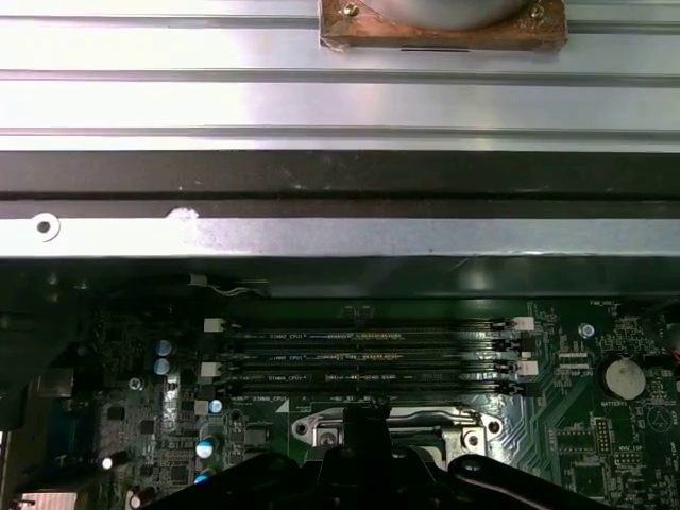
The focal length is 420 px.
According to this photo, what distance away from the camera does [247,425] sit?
206 mm

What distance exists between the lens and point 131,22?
26.9 cm

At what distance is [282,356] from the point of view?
0.212 meters

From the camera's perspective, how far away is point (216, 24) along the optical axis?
0.270m

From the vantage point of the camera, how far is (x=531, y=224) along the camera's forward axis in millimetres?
72

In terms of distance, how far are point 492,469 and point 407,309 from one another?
0.368 feet

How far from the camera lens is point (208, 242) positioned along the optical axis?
0.231 feet

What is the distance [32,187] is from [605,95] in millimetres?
302

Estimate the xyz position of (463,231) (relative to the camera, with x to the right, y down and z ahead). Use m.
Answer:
(0.021, -0.005, 0.072)

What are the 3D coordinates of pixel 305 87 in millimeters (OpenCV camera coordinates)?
(-21, -107, 260)

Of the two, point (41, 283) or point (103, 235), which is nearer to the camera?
point (103, 235)

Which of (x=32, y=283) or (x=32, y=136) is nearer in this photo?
(x=32, y=283)

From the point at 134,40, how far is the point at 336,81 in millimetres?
131

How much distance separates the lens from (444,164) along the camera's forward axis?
0.235ft

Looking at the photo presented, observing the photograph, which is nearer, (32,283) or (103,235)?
(103,235)

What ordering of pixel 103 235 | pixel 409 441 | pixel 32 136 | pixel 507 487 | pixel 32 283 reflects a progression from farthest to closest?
pixel 32 136, pixel 409 441, pixel 32 283, pixel 507 487, pixel 103 235

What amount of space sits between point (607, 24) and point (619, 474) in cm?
27.1

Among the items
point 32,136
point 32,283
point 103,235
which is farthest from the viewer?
point 32,136

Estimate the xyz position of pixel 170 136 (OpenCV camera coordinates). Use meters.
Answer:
(-0.100, -0.074, 0.249)

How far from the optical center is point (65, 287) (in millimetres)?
158

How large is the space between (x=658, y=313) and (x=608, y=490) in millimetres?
94

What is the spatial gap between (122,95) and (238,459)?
8.65 inches

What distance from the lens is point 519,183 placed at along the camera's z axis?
7.2cm
